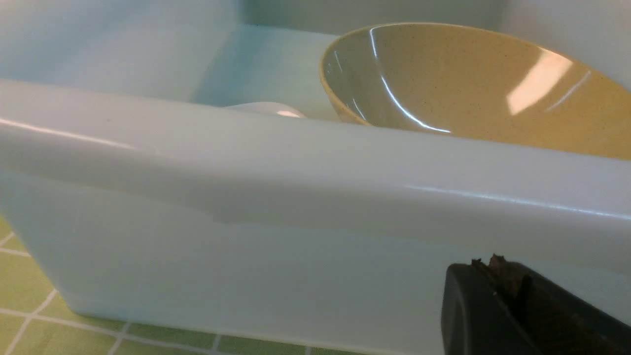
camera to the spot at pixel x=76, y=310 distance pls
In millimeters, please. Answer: Around 236 mm.
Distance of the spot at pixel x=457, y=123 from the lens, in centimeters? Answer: Somewhere near 38.5 cm.
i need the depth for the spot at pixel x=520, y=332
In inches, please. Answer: About 3.4 in.
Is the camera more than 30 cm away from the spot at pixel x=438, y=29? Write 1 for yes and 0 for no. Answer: 1
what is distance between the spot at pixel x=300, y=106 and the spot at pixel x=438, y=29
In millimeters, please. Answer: Approximately 145 mm.
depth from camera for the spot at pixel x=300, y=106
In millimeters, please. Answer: Roughly 444 mm.
